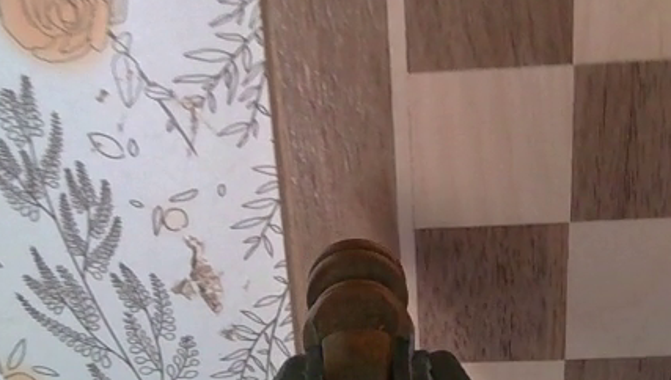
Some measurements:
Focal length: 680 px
Of the patterned tabletop located at (5, 162) and the board located at (321, 5), the one in front from the camera's view is the board.
Along the camera's viewing axis, the spot at (157, 255) is 6.6 inches out.
Along the camera's viewing axis, the spot at (355, 13) is 4.7 inches out.
The depth of the spot at (322, 151) exceeds that of the spot at (440, 377) by 1.8 inches.
In the depth comparison of the spot at (46, 354) and the spot at (497, 208), the closer one is the spot at (497, 208).
